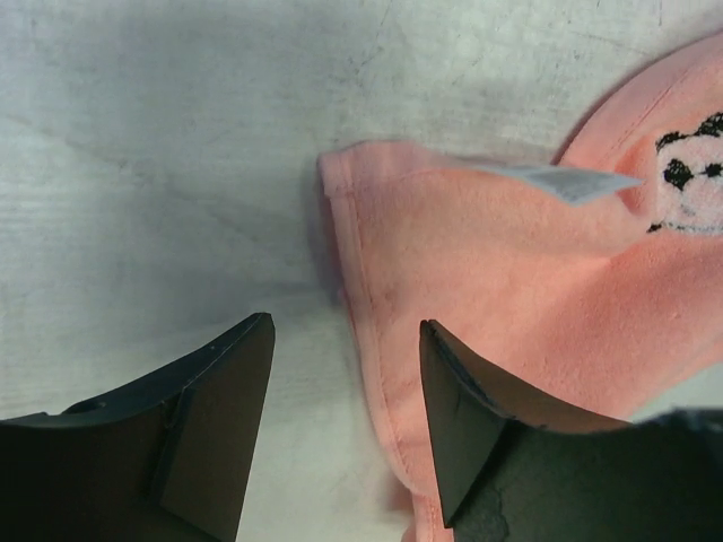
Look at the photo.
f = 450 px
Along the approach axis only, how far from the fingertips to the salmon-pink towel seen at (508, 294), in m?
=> roughly 0.03 metres
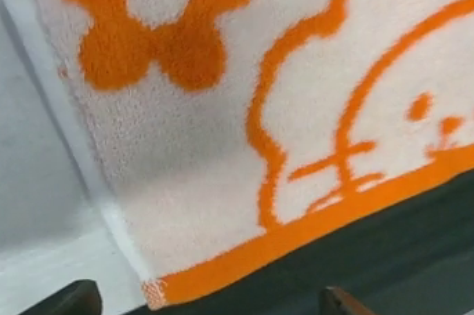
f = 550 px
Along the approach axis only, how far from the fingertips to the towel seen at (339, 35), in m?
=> roughly 0.06 metres
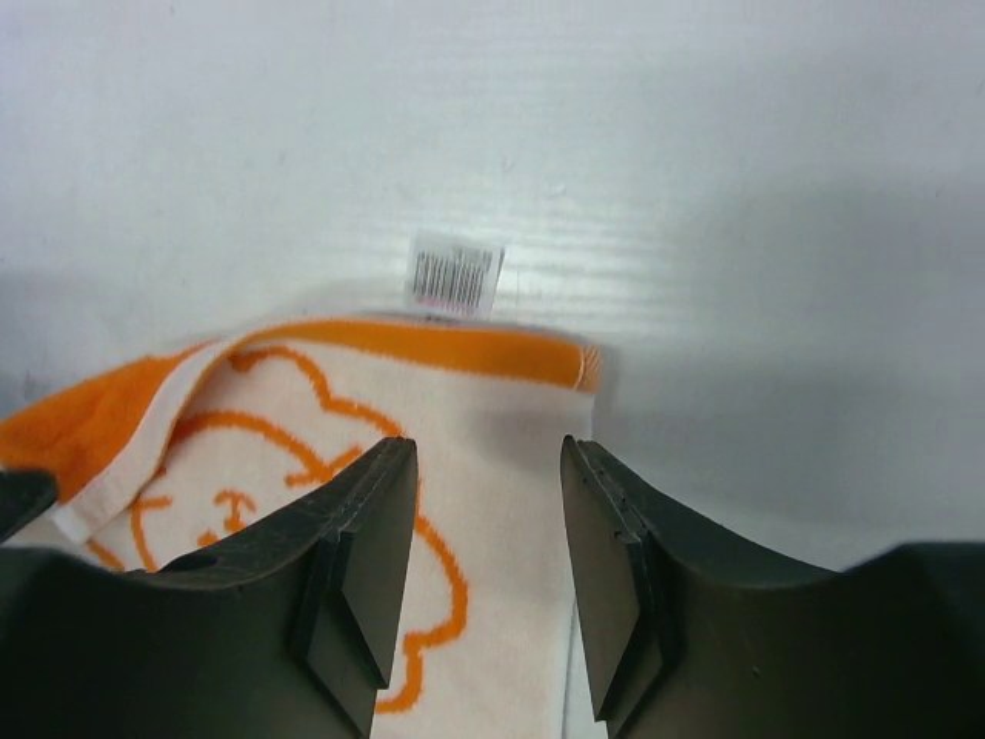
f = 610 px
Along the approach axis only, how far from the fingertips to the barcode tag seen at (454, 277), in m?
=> roughly 0.06 metres
